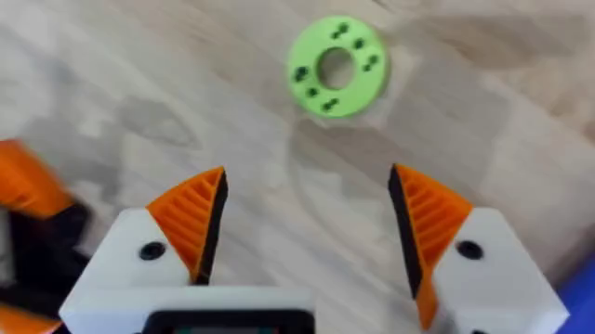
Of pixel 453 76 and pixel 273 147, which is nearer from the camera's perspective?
pixel 453 76

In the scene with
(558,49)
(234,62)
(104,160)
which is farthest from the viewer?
(104,160)

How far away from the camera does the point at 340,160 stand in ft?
1.138

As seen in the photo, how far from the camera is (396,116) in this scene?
0.322 m

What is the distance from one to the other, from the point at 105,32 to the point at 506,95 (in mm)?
406

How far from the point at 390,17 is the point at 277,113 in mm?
138

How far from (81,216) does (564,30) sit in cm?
55.1

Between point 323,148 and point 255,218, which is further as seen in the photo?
point 255,218

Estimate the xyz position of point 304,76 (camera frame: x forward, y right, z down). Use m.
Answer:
(0.315, 0.003, -0.079)

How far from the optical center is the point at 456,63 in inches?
11.71

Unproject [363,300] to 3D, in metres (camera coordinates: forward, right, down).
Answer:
(0.390, 0.071, 0.159)

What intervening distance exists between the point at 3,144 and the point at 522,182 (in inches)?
16.13

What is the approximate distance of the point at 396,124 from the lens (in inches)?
12.76

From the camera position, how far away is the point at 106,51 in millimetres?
375

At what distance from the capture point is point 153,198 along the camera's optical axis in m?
0.415

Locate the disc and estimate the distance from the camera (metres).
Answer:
(337, 66), 0.320 metres

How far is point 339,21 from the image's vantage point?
0.957ft

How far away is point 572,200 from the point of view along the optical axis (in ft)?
1.013
